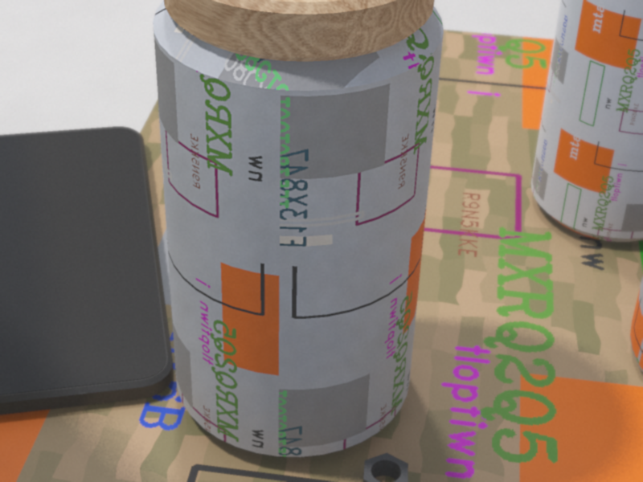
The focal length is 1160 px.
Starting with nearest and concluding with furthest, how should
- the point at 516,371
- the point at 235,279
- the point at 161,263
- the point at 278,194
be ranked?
the point at 278,194 < the point at 235,279 < the point at 516,371 < the point at 161,263

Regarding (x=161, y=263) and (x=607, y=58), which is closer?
(x=607, y=58)

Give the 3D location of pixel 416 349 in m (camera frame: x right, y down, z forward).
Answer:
(0.032, 0.037, 0.392)

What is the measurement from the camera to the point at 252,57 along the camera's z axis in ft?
0.89

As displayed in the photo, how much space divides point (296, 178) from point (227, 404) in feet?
0.28

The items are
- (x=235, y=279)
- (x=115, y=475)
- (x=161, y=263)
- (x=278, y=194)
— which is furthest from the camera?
(x=161, y=263)

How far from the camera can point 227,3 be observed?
265 millimetres

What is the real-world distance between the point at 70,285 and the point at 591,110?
0.19 metres

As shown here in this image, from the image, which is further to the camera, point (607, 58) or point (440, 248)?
point (440, 248)

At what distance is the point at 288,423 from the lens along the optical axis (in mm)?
335

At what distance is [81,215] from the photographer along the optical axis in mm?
436

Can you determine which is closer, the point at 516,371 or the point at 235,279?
the point at 235,279

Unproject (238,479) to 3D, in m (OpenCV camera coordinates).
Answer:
(-0.025, 0.071, 0.343)

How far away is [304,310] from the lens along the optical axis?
12.20 inches

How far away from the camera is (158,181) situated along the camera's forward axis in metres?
0.47

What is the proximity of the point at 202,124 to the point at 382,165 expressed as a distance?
1.81 inches

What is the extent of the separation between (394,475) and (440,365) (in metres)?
0.05

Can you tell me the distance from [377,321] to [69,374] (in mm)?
106

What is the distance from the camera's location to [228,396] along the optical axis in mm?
335

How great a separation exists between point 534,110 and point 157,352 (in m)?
0.23

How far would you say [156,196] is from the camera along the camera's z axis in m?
0.46

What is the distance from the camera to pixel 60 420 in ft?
1.19

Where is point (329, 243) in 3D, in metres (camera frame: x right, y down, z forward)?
(0.002, 0.001, 0.298)
